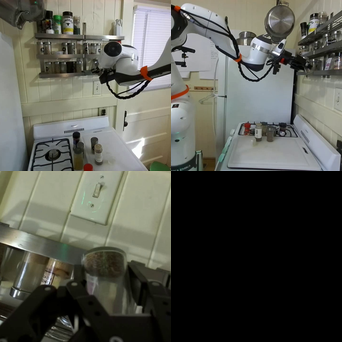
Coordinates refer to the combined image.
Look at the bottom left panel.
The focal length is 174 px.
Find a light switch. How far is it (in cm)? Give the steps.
Location: (96, 197)
Edge pixels: (78, 187), (114, 198)
Size in the image = √((114 − 78)² + (198 − 187)²) = 38 px
Physical size ≈ 7.2 cm
Distance = focal length × physical size / size in the image = 174 × 7.2 / 38 = 33.0 cm
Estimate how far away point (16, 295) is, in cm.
27.2
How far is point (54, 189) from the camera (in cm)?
33.8
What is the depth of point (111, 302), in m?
0.15
